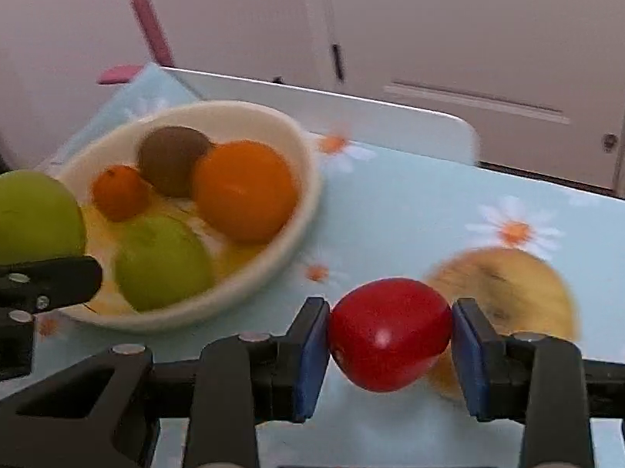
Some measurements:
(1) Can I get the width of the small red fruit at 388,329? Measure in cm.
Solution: Just about 2.9 centimetres.
